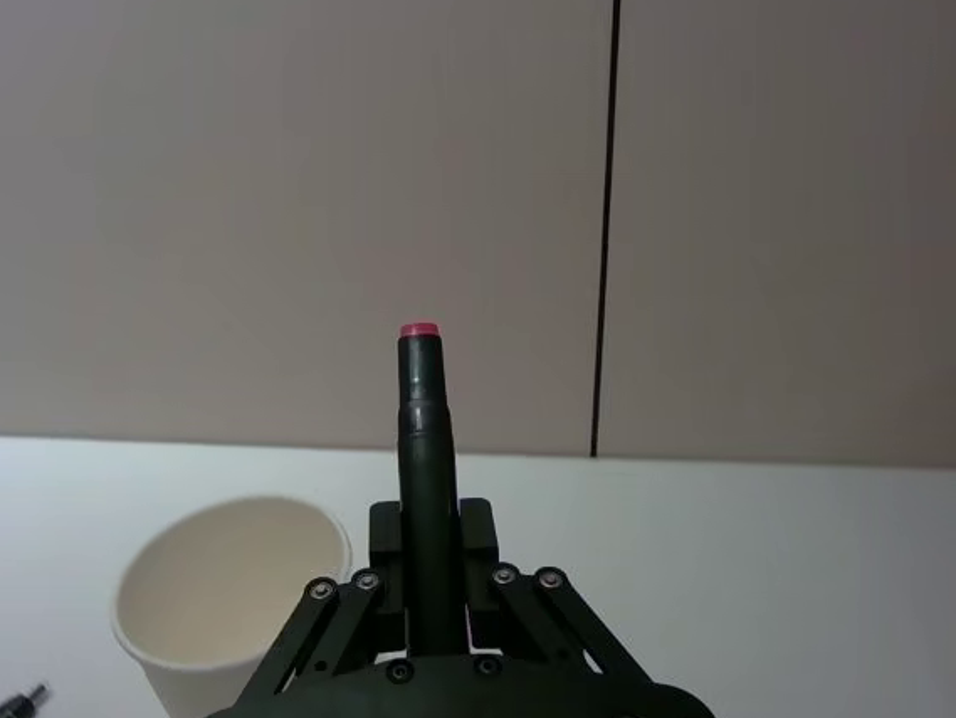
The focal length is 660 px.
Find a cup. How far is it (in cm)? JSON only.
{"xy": [207, 594], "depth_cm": 28.7}
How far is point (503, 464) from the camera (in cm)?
48.0
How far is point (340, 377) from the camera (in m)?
0.49
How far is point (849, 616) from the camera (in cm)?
34.8
